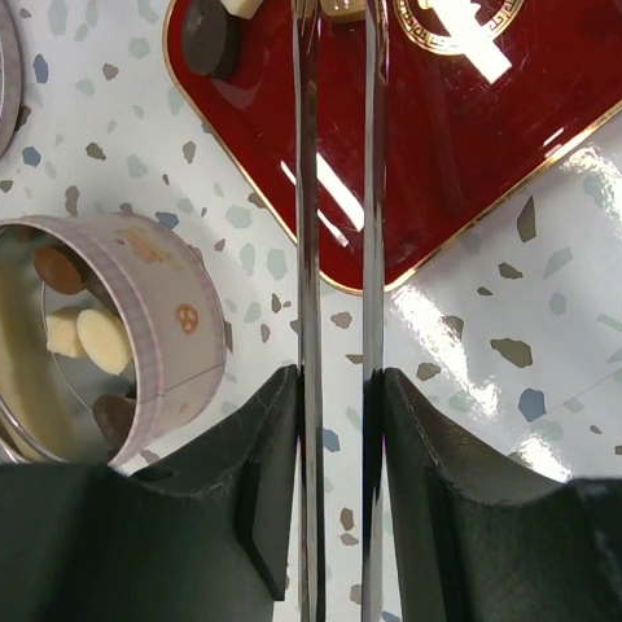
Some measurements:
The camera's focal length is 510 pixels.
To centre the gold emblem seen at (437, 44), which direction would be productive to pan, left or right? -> right
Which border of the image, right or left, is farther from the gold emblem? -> left
